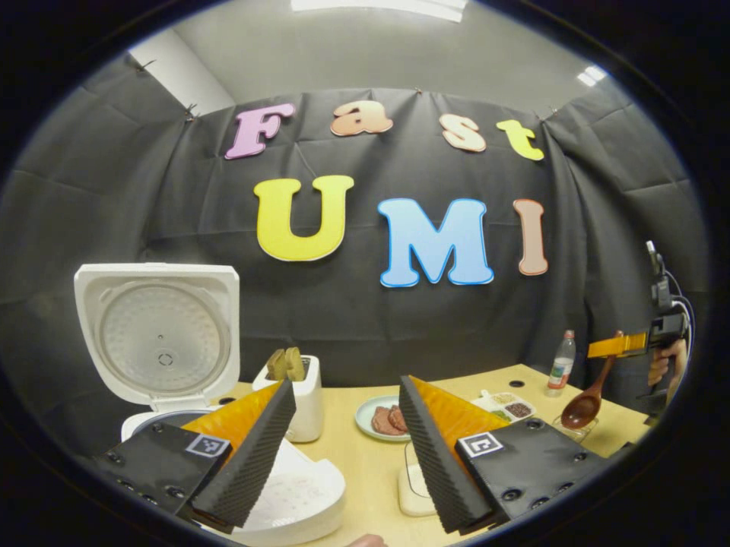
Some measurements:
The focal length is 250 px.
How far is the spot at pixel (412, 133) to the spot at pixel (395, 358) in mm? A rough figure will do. 932 millimetres
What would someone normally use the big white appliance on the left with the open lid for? Cooking rice.
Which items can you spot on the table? There is a white rice cooker, a toaster with bread, a plate of meat, a white tray of small foods, a bottle and a brown ladle.
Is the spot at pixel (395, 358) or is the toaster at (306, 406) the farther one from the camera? the spot at pixel (395, 358)
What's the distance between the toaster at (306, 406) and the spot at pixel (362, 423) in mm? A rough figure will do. 194 millimetres
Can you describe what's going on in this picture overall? A wide, round fisheye view looks past two black gripper jaws with orange inner parts toward a light wooden table holding kitchen items and food. Behind the table hangs a black cloth decorated with colorful letters. On the right, a hand is holding another device with an orange tip near a wooden spoon.
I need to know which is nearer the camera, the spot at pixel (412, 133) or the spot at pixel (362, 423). the spot at pixel (362, 423)
